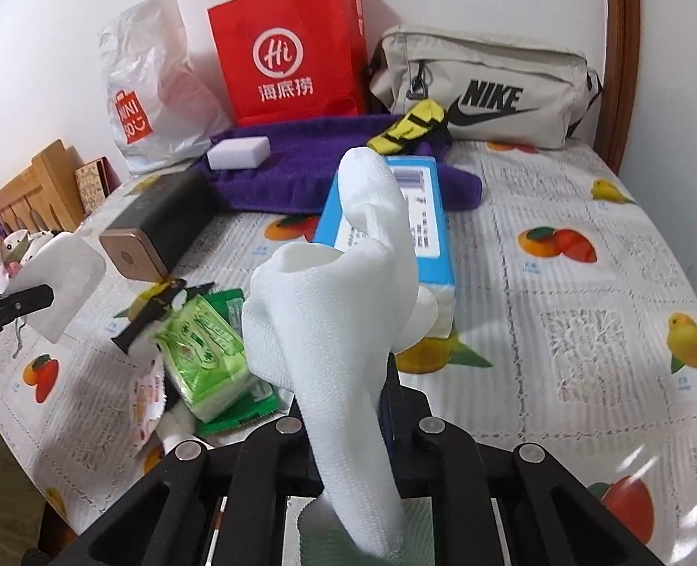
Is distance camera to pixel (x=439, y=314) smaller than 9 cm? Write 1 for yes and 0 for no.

0

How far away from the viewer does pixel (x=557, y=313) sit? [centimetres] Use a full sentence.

From the lens, pixel (x=557, y=313) is about 20.7 cm away.

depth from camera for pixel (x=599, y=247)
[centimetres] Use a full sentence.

In this image, the depth of pixel (x=599, y=247) is roughly 24.9 cm.

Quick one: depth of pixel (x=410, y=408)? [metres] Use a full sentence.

Pixel (x=410, y=408) has a depth from the camera of 0.090 m.

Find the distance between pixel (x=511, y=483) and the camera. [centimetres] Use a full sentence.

The camera sees pixel (x=511, y=483) at a depth of 6.0 cm.

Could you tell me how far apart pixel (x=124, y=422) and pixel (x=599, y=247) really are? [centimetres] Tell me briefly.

Straight-line distance, pixel (x=124, y=422) to pixel (x=599, y=247): 44.4 cm.

